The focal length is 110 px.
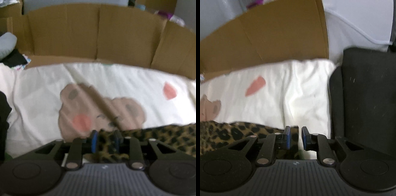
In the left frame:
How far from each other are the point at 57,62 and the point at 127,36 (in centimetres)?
26.7

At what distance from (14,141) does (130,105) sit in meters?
0.270

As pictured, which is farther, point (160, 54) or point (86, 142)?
point (160, 54)

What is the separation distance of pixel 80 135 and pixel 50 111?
0.286 feet

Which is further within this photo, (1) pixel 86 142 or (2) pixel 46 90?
(2) pixel 46 90

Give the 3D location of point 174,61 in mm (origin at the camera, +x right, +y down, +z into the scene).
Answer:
(284, -145, 332)

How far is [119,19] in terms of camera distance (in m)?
0.286

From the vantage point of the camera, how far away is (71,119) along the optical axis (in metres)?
0.213

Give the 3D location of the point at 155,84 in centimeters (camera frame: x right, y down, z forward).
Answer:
(18.0, -4.5, 31.2)

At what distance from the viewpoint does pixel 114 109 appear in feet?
0.764

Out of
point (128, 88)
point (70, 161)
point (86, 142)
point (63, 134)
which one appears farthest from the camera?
point (128, 88)

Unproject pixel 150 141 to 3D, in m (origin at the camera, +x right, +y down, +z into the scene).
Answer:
(0.045, 0.037, 0.083)

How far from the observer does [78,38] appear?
0.363 metres

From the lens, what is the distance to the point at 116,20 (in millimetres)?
291

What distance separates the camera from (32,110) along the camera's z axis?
21.7 cm

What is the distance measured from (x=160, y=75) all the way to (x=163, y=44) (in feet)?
0.366

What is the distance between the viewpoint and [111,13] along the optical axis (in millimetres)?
279

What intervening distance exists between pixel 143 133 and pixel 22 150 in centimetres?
23.3

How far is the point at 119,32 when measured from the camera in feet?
1.049

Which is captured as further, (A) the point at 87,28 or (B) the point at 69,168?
(A) the point at 87,28

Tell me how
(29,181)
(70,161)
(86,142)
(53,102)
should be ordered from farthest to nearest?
(53,102) → (86,142) → (70,161) → (29,181)

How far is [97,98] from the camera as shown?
0.808ft

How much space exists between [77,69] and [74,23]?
0.178 m
